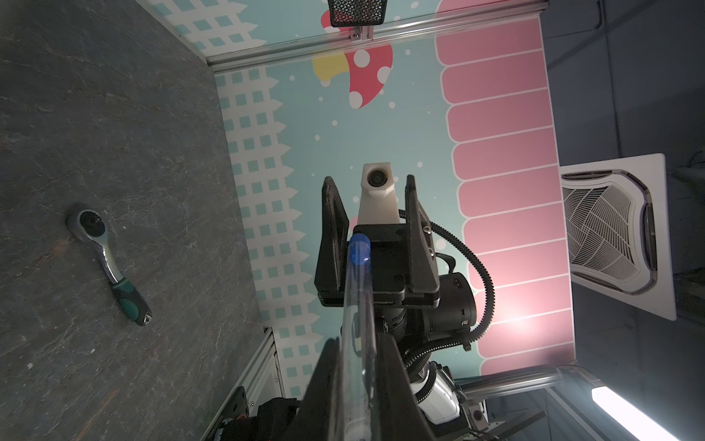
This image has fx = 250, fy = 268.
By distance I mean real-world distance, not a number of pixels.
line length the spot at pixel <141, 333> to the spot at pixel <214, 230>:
0.242 metres
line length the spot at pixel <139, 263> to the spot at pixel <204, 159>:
0.271 metres
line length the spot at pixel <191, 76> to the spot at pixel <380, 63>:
0.484 metres
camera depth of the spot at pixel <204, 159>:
0.550 metres
